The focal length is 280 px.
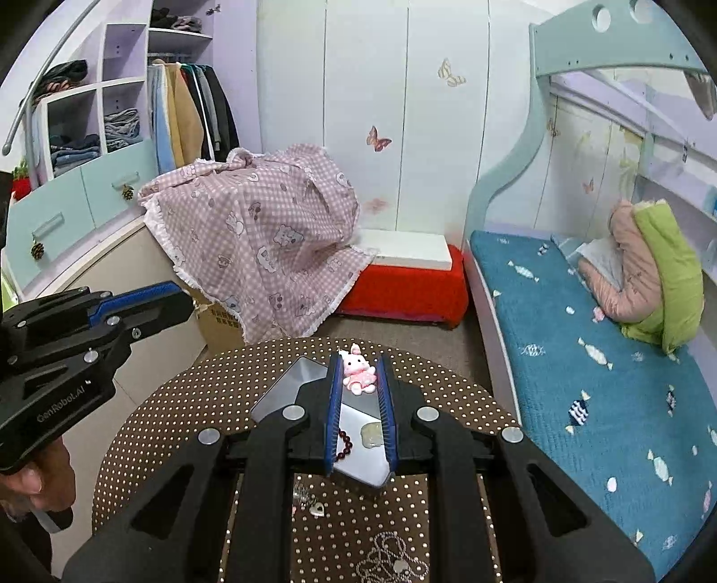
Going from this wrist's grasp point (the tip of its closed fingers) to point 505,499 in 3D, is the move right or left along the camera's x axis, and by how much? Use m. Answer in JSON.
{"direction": "right", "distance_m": 0.037}

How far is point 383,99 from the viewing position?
1.094 meters

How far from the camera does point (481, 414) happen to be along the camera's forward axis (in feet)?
0.972

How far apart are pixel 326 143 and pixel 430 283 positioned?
871mm

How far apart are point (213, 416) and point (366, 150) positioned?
4.352ft

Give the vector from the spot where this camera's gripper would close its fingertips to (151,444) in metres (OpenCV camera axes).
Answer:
(-0.268, 0.160, 0.112)

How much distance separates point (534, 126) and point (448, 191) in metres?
0.608

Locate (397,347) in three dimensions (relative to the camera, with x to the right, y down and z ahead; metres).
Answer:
(0.191, 0.268, 1.316)

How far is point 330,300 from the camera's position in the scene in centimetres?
119.9

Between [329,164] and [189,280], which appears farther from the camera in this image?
[329,164]

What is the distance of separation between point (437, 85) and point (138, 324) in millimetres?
1427

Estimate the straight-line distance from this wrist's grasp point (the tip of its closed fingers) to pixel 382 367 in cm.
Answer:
2.0

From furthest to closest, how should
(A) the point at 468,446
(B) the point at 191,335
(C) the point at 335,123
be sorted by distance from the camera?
1. (C) the point at 335,123
2. (B) the point at 191,335
3. (A) the point at 468,446

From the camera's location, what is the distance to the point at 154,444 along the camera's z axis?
24.3cm

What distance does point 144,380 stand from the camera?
815mm

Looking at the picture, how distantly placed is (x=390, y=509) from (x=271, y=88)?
1.615 meters

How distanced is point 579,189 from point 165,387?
73.39 inches

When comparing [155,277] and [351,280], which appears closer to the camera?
[155,277]

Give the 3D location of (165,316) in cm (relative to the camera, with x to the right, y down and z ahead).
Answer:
(-9.9, 1.2, 11.6)

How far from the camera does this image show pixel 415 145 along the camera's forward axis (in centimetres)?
121.0

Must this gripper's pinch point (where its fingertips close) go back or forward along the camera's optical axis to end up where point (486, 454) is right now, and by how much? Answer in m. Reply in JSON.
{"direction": "back", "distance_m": 0.064}

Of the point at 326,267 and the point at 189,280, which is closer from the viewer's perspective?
the point at 189,280

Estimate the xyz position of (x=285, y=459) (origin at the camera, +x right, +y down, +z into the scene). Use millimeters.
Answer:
(-19, 44, 61)

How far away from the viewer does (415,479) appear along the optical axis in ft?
0.782

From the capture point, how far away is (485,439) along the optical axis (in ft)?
0.231

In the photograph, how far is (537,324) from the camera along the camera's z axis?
2.668 ft

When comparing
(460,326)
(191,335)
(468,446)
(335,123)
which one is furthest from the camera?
(460,326)
